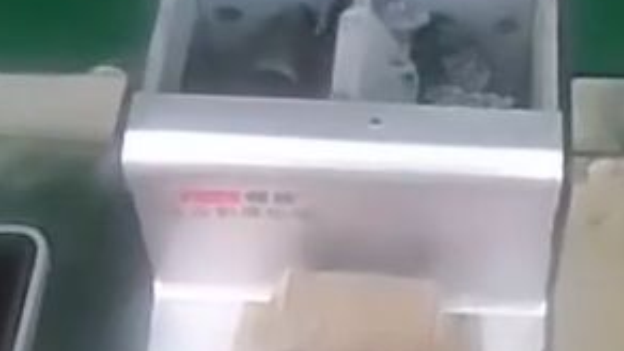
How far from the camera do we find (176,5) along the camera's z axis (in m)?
0.399

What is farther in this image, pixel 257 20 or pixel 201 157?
pixel 257 20

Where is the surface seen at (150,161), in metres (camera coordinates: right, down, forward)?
(-0.044, -0.004, 0.362)

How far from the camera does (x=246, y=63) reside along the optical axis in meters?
0.451

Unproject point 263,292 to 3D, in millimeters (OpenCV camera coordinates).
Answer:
(-14, 35, 400)

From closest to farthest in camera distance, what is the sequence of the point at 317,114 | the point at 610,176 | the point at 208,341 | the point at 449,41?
the point at 317,114
the point at 208,341
the point at 449,41
the point at 610,176

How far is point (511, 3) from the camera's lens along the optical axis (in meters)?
0.406

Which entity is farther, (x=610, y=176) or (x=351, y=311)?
(x=610, y=176)

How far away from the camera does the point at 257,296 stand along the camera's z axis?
0.399 m

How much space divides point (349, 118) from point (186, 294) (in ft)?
0.262

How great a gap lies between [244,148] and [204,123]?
0.044ft

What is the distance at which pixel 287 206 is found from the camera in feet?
1.213

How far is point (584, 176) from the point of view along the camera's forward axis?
51.4 centimetres

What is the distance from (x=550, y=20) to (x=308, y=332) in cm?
11.7

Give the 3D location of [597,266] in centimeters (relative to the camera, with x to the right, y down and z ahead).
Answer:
(10.7, 3.4, 48.9)

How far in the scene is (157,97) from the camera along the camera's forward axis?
0.367 metres

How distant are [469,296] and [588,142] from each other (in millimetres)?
151

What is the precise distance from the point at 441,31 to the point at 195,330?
5.17 inches

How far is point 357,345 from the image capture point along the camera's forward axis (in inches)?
14.56

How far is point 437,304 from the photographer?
386 millimetres

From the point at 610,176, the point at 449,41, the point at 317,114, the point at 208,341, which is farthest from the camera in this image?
the point at 610,176

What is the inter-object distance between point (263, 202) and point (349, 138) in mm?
32
